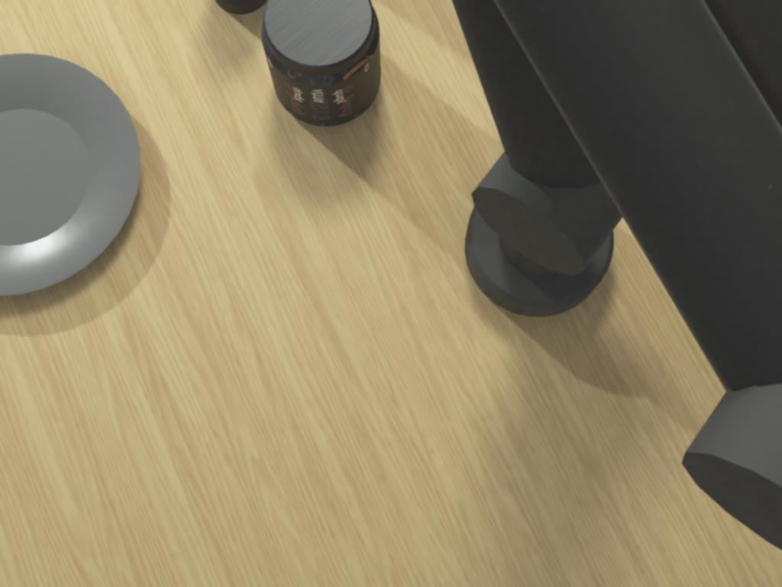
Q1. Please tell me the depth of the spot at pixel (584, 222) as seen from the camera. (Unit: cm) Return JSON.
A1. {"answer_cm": 58.9}

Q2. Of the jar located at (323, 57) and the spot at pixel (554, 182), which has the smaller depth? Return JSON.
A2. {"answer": "spot at pixel (554, 182)"}

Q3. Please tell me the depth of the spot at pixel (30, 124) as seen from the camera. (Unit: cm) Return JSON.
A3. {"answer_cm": 80.8}

